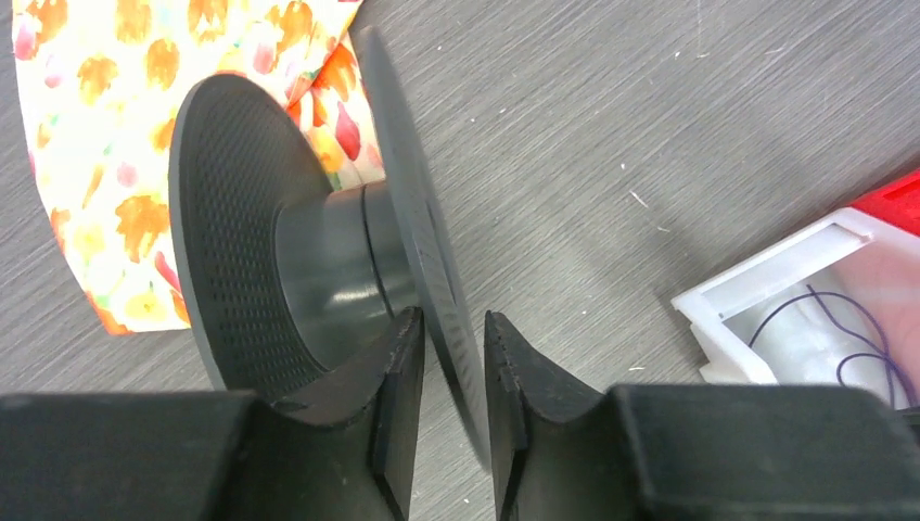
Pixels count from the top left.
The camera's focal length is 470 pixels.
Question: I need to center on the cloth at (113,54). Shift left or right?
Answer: Left

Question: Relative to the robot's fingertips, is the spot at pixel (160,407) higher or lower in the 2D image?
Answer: Lower

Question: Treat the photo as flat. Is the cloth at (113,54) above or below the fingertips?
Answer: Above

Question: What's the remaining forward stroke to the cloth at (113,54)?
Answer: Approximately 9.3in

